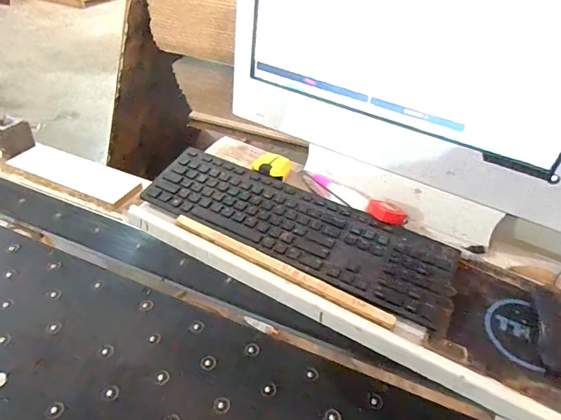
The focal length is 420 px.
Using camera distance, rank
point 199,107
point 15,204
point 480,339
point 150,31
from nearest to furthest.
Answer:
point 480,339
point 15,204
point 150,31
point 199,107

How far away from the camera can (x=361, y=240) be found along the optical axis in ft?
1.835

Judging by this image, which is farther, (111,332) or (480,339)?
(111,332)

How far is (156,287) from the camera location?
2.605 feet

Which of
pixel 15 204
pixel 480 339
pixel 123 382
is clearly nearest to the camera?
pixel 480 339

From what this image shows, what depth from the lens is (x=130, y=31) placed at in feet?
5.409

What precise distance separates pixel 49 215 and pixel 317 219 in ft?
2.005

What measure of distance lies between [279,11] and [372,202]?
308mm

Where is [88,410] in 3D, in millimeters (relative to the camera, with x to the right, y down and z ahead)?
(-259, 272, 569)

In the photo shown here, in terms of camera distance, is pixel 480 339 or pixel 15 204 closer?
pixel 480 339

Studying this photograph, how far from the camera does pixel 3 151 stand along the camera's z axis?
2.550 feet

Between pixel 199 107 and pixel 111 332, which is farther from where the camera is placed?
pixel 199 107

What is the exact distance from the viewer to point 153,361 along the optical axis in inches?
24.86

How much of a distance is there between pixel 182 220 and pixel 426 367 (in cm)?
35.8

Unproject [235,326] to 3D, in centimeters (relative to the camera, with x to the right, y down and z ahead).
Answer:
(-7.2, 18.7, 67.5)

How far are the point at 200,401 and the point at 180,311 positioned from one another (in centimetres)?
16.0

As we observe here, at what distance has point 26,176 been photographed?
0.778 m

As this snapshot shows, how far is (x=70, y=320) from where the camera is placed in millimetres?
681

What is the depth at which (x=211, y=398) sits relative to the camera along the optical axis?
23.17 inches

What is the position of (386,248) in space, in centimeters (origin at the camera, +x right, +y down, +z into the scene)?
(13.9, 5.1, 55.2)

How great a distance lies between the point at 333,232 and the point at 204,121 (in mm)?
1655

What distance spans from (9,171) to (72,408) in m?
0.461

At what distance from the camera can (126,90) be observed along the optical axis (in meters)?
1.817
